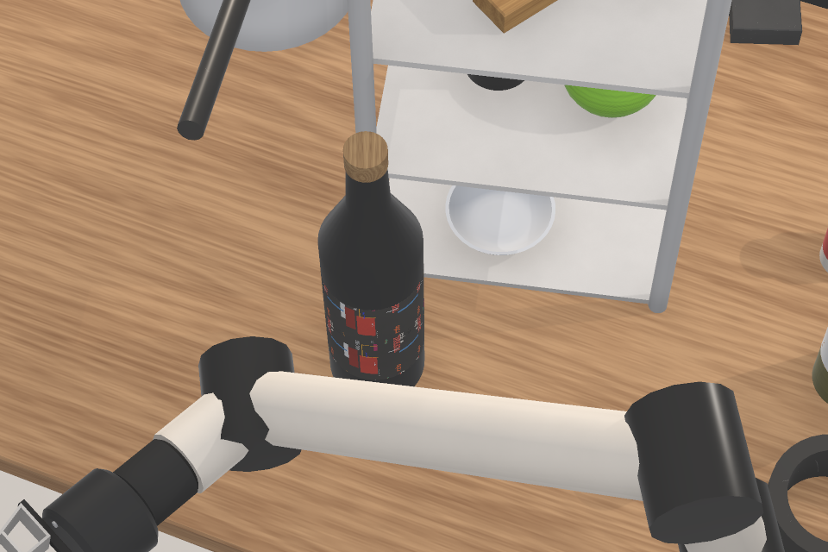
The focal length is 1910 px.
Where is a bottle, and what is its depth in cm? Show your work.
Position in the image: (373, 273)
Edge pixels: (319, 260), (423, 258)
Apparent size = √((423 − 319)² + (260 − 258)²) = 104 px
Physical size ≈ 7.4 cm
Distance from the camera = focal length × physical size ÷ apparent size = 1910 × 7.4 ÷ 104 = 135.9 cm
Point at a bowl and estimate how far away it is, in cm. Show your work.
Position in the image: (498, 219)
Edge pixels: (447, 217), (549, 228)
Apparent size = √((549 − 447)² + (228 − 217)²) = 103 px
Physical size ≈ 8.4 cm
Distance from the camera = focal length × physical size ÷ apparent size = 1910 × 8.4 ÷ 103 = 155.8 cm
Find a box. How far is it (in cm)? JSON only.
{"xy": [765, 21], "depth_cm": 167.7}
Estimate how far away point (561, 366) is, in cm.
153.1
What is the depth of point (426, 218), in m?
1.595
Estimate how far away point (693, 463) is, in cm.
110.5
